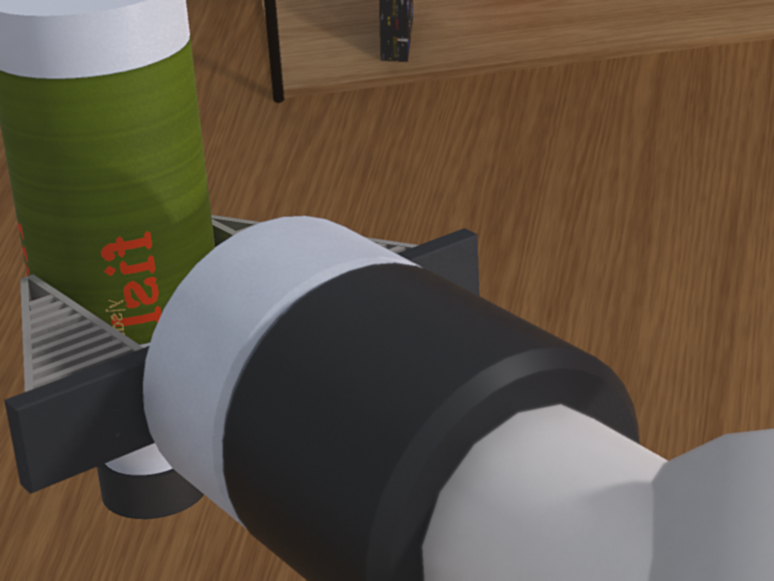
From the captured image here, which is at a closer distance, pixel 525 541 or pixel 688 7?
pixel 525 541

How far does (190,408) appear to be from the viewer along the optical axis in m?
0.34

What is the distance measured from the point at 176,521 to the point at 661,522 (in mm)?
1475

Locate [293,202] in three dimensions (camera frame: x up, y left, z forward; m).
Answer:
(0.107, 0.114, 1.992)

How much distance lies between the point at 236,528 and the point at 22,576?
22.2cm

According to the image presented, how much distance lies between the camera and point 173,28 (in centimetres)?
38.8

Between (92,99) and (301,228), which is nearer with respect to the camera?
(301,228)

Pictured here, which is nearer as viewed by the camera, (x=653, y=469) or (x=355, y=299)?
(x=653, y=469)

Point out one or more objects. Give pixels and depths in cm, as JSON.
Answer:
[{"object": "bottle", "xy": [108, 179], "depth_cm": 39.0}]

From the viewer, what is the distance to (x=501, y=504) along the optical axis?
283 millimetres

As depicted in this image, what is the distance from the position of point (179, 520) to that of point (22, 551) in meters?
0.16

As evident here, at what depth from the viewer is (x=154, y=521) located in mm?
1700

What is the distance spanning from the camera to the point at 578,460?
0.930 ft

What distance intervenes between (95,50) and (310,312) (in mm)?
96

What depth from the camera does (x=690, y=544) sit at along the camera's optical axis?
0.834 feet

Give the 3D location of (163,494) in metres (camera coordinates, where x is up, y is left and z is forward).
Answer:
(-0.055, 0.061, 0.442)

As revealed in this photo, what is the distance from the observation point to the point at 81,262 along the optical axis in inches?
15.75

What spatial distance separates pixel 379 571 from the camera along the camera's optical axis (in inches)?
11.48
